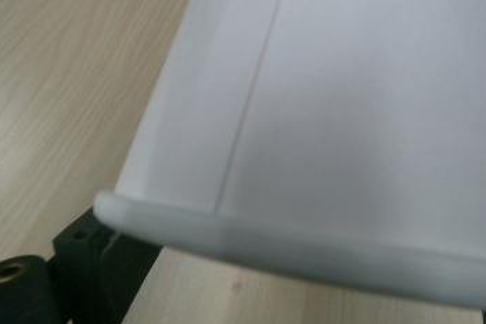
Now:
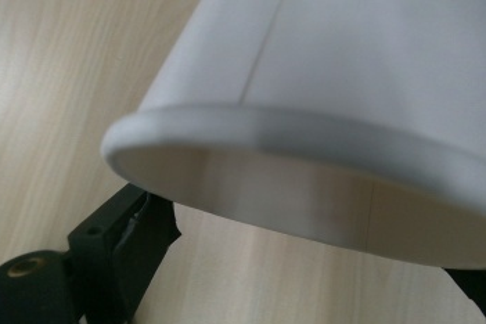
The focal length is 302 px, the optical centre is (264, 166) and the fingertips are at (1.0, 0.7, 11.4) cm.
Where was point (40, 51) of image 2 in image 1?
[37, 107]
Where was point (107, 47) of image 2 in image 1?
[104, 110]
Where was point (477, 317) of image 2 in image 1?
out of view
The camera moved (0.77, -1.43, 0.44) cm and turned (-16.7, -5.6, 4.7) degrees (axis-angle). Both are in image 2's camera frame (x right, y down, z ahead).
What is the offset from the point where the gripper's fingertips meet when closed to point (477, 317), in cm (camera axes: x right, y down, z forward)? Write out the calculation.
Match in image 1: out of view, so can't triangulate
Depth ≈ 17.6 cm
Right of the camera = (x - centre x) · depth / focal length = (477 - 264) · 17.6 / 302 = 12.4 cm
Down from the camera = (y - centre y) · depth / focal length = (317 - 166) · 17.6 / 302 = 8.8 cm
Offset = (right, down, depth) - fingertips = (12.4, 8.8, 17.6) - (1.0, 0.7, 11.4) = (11.4, 8.1, 6.2) cm
Between the fingers? no
